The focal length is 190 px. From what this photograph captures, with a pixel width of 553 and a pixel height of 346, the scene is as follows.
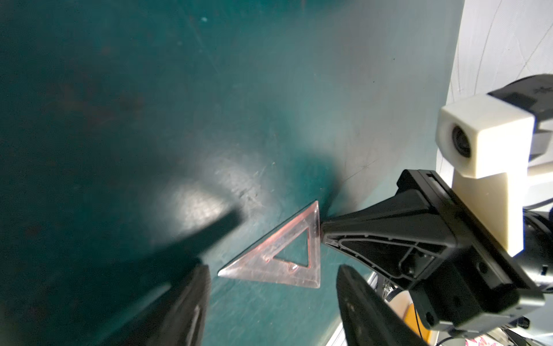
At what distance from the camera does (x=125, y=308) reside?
7.5 cm

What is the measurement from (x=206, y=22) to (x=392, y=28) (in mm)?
193

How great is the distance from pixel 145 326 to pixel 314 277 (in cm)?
14.1

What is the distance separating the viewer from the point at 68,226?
0.060 meters

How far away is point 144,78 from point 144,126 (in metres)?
0.015

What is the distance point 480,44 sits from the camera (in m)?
0.410

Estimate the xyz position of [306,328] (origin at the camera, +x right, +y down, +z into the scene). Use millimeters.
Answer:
(30, 139, 179)

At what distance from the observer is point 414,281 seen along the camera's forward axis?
145 mm

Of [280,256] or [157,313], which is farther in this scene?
[280,256]

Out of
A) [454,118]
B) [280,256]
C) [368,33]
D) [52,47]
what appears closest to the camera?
[52,47]

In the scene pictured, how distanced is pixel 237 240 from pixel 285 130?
65 mm

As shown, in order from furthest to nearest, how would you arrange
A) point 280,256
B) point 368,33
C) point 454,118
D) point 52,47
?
1. point 368,33
2. point 280,256
3. point 454,118
4. point 52,47

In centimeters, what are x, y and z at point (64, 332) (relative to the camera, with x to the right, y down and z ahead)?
(-7.0, 5.1, 6.4)

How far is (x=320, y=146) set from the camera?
143 mm

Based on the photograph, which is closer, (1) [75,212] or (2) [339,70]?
(1) [75,212]

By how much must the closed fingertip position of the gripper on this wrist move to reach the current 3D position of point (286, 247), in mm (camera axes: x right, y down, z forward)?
(8, 2, 41)

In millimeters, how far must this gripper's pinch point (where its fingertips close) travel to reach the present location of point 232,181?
49

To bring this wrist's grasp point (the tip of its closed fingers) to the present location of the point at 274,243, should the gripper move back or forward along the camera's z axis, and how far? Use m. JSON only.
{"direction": "forward", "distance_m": 0.032}

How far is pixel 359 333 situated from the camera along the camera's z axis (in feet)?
0.253

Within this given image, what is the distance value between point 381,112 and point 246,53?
17.0 cm

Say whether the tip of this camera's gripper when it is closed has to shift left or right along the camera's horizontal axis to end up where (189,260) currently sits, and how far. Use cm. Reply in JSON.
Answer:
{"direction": "left", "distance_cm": 3.9}

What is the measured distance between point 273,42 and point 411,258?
16.7 cm

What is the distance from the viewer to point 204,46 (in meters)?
0.077

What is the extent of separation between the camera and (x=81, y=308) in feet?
0.217

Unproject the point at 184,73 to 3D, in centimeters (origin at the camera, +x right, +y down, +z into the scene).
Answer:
(-3.4, -3.4, 7.4)

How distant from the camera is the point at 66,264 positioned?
6.2cm
